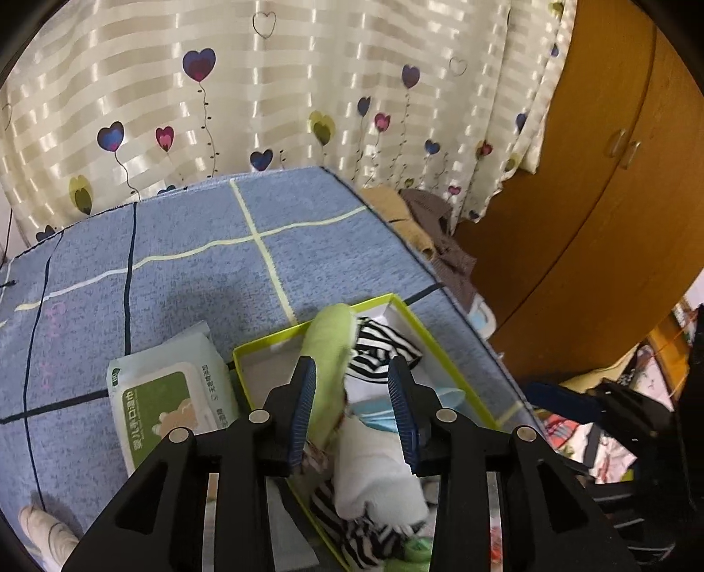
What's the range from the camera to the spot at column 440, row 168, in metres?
0.739 m
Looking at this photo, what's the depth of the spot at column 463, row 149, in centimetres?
66.5 cm
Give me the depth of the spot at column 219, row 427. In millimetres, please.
116 mm
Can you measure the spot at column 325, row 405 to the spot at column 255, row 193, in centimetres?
33.9 cm
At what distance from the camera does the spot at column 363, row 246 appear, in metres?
0.329 m
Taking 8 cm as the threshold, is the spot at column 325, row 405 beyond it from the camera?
yep
